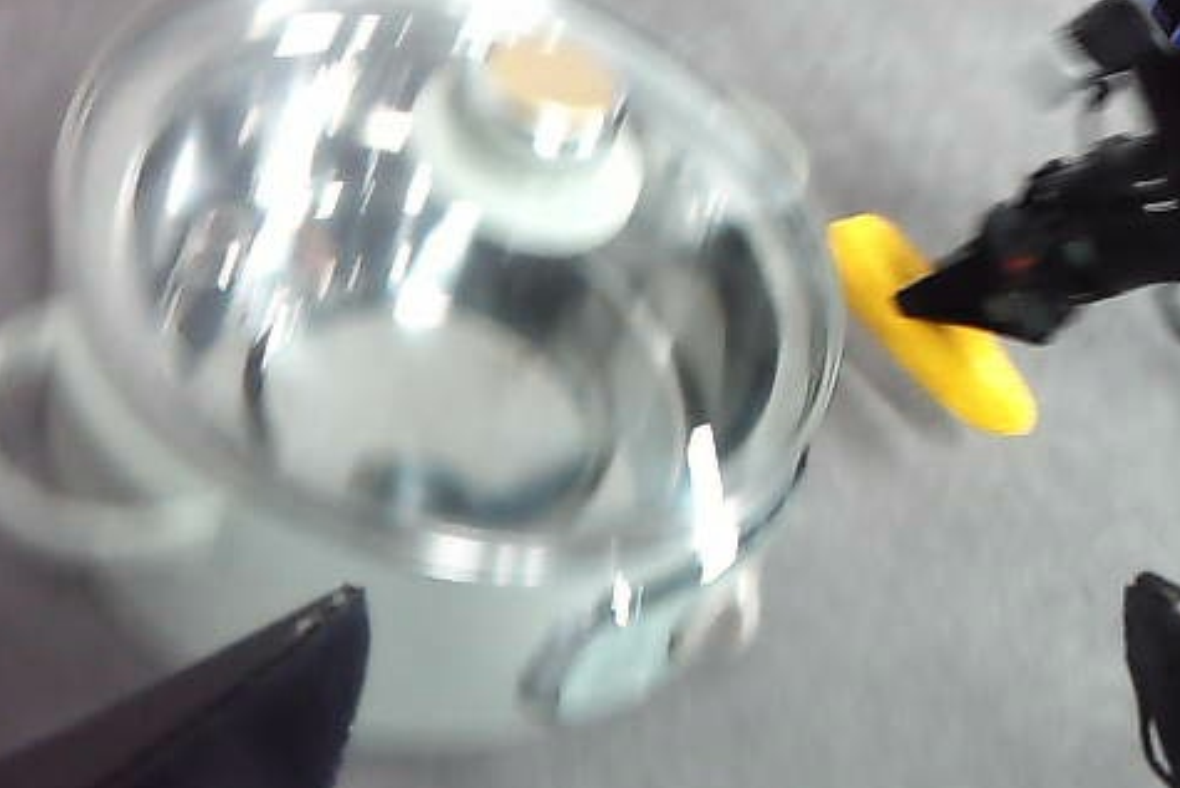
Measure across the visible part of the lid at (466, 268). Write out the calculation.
True size ≈ 23.6 cm
Opposite edges: (75, 106), (816, 414)
Size in the image = √((816 − 75)² + (414 − 106)²) = 802 px
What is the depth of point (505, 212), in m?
0.324
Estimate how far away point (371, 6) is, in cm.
39.5
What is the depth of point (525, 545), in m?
0.297
